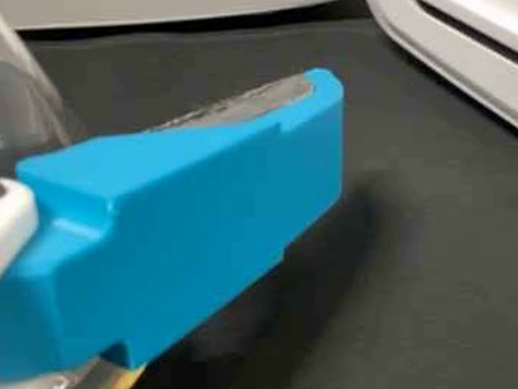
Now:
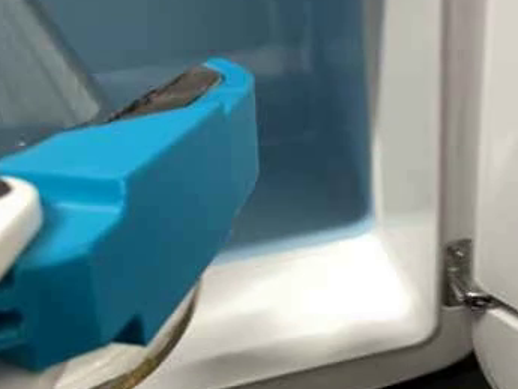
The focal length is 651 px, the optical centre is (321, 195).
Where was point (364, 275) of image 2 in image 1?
out of view
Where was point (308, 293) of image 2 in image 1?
out of view
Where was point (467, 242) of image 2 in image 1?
out of view
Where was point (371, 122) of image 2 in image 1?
out of view
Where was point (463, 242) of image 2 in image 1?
out of view
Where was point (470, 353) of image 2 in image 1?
out of view
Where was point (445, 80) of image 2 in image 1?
out of view
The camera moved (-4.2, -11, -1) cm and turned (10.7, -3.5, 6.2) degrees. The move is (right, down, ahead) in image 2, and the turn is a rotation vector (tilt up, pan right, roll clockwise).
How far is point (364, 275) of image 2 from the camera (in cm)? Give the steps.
Same point in image 1: out of view, so can't triangulate
Depth by eye ~ 32.6 cm
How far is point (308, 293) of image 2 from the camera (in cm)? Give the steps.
Same point in image 1: out of view, so can't triangulate
Depth by eye ~ 32.0 cm
